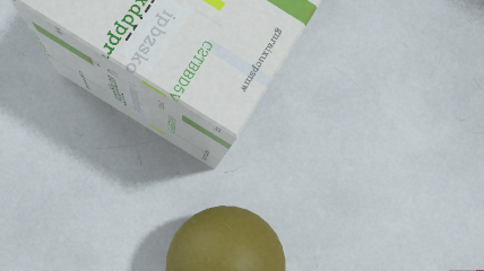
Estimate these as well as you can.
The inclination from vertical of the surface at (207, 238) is 54 deg.
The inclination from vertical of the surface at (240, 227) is 50 deg.
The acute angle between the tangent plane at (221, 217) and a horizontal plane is 55 deg.
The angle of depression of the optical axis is 75 deg.
